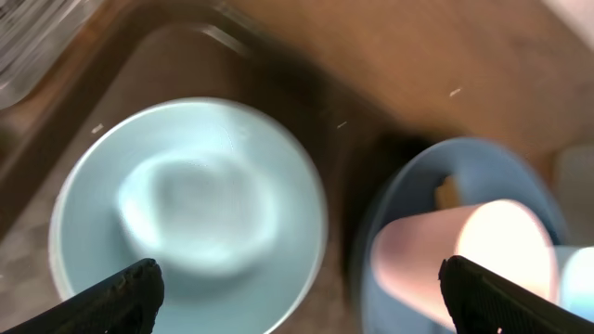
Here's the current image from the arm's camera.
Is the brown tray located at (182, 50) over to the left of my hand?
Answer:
yep
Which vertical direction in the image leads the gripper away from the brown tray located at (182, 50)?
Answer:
down
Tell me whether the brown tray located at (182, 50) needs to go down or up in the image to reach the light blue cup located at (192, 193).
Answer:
down
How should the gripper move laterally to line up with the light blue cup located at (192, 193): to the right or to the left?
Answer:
left
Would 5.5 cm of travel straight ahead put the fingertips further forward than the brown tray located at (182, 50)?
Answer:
nope
